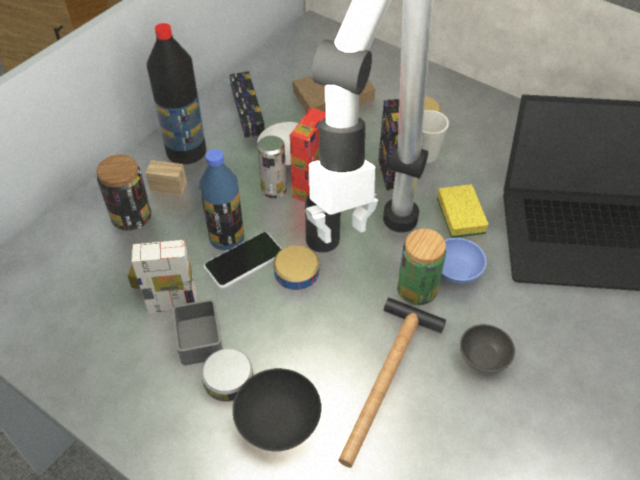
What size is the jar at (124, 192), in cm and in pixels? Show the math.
Physical size ≈ 15.1 cm
Edge pixels: (112, 155), (136, 228)
Apparent size = √((136 − 112)² + (228 − 155)²) = 77 px
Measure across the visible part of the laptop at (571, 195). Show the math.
Physical size ≈ 35.6 cm
Edge pixels: (571, 97), (571, 285)
Apparent size = 285 − 97 = 188 px
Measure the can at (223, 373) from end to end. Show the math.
Physical size ≈ 8.7 cm
Edge pixels: (209, 393), (241, 351)
Apparent size = √((241 − 209)² + (393 − 351)²) = 53 px
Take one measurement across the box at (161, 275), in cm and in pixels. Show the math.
Physical size ≈ 9.1 cm
Edge pixels: (138, 281), (190, 269)
Apparent size = √((190 − 138)² + (281 − 269)²) = 53 px
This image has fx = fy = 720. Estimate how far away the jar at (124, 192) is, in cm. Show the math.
Depth = focal length × physical size ÷ apparent size = 720 × 15.1 ÷ 77 = 141.2 cm
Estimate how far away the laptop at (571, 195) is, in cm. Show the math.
Depth = focal length × physical size ÷ apparent size = 720 × 35.6 ÷ 188 = 136.3 cm
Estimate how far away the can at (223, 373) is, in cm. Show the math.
Depth = focal length × physical size ÷ apparent size = 720 × 8.7 ÷ 53 = 118.2 cm
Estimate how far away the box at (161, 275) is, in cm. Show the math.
Depth = focal length × physical size ÷ apparent size = 720 × 9.1 ÷ 53 = 123.6 cm
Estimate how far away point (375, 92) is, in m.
1.687
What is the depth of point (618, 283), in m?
1.325
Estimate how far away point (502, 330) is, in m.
1.235
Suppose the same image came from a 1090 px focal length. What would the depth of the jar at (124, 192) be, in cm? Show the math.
Depth = focal length × physical size ÷ apparent size = 1090 × 15.1 ÷ 77 = 213.8 cm
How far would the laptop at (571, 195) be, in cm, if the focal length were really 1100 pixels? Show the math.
Depth = focal length × physical size ÷ apparent size = 1100 × 35.6 ÷ 188 = 208.3 cm
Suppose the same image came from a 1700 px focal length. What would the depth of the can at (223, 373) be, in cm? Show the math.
Depth = focal length × physical size ÷ apparent size = 1700 × 8.7 ÷ 53 = 279.1 cm
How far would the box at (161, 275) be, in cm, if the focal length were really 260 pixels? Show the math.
Depth = focal length × physical size ÷ apparent size = 260 × 9.1 ÷ 53 = 44.6 cm
